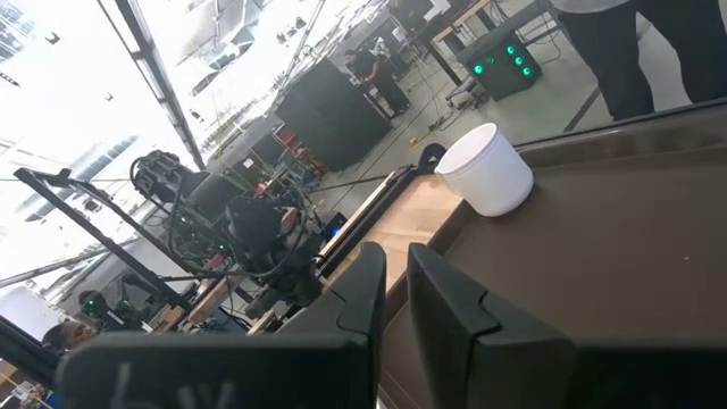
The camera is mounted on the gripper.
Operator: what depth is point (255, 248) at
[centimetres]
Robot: 51.9 cm
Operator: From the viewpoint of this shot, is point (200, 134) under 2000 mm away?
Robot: Nope
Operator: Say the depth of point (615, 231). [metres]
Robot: 0.324 m
